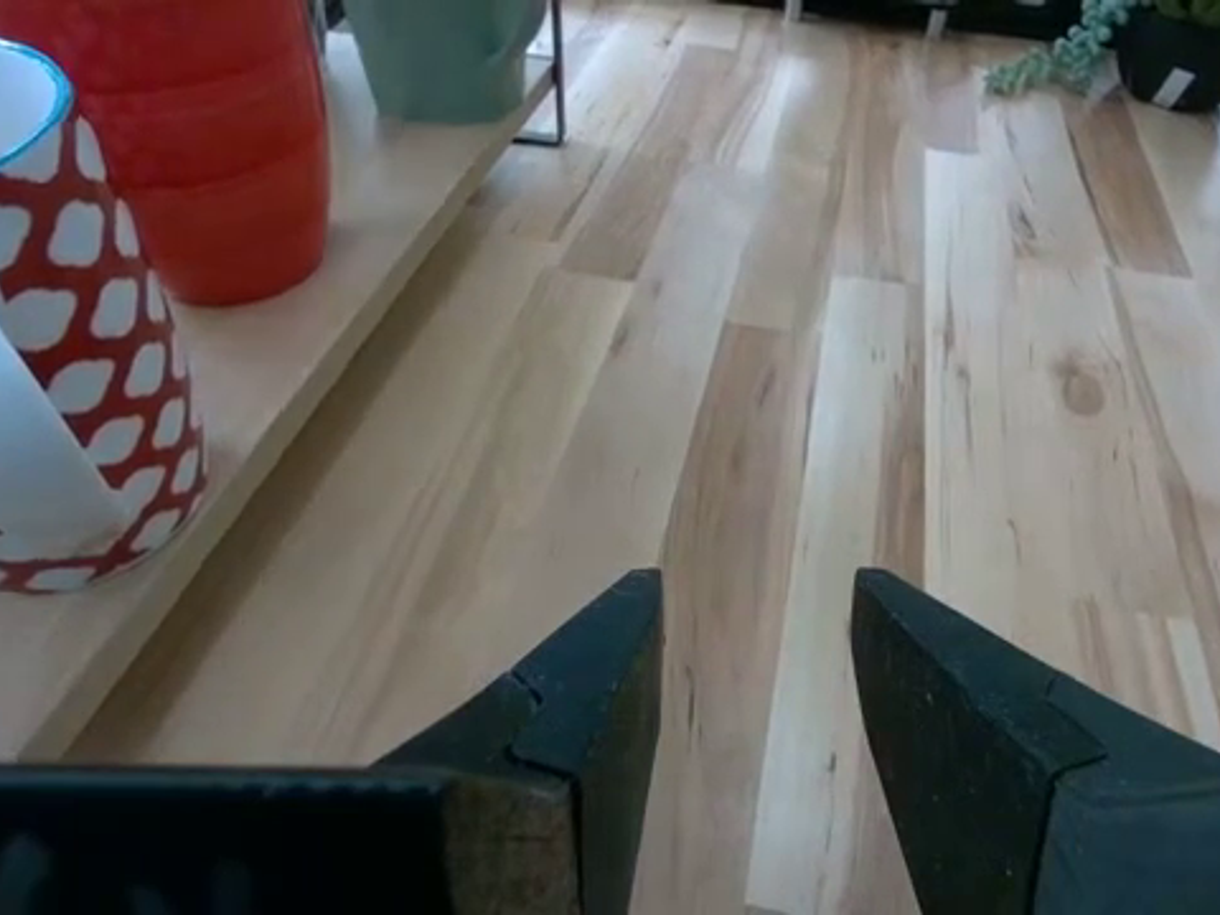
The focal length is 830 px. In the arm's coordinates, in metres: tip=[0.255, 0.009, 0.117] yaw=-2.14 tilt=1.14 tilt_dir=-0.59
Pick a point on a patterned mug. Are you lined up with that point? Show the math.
Patterned mug: pixel (16, 303)
Spot straight below the gripper: below the picture
Gap right in the picture ≈ -0.134 m
Gap up in the picture ≈ 0.060 m
Picture right, in the arm's axes = (cos(yaw), sin(yaw)) = (cos(-2.14), sin(-2.14)) = (-0.539, -0.842)
Picture up, in the arm's axes = (-sin(yaw), cos(yaw)) = (0.842, -0.539)
Move = gap right × picture right + gap up × picture up = -0.134 × (-0.539, -0.842) + 0.060 × (0.842, -0.539) = (0.123, 0.080) m
Goal = tip + move = (0.255, 0.009) + (0.123, 0.080) = (0.378, 0.089) m
Distance to move = √(0.123² + 0.080²) = 0.147 m
Lined up (within 0.02 m)? 0.147 ≥ 0.02, so no
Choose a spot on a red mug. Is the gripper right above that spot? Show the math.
Red mug: pixel (196, 128)
Spot straight below the gripper: below the picture
Gap right in the picture ≈ -0.155 m
Gap up in the picture ≈ 0.172 m
Picture right, in the arm's axes = (cos(yaw), sin(yaw)) = (cos(-2.14), sin(-2.14)) = (-0.539, -0.842)
Picture up, in the arm's axes = (-sin(yaw), cos(yaw)) = (0.842, -0.539)
Move = gap right × picture right + gap up × picture up = -0.155 × (-0.539, -0.842) + 0.172 × (0.842, -0.539) = (0.228, 0.038) m
Goal = tip + move = (0.255, 0.009) + (0.228, 0.038) = (0.483, 0.047) m
Distance to move = √(0.228² + 0.038²) = 0.231 m
Lined up (within 0.02 m)? 0.231 ≥ 0.02, so no
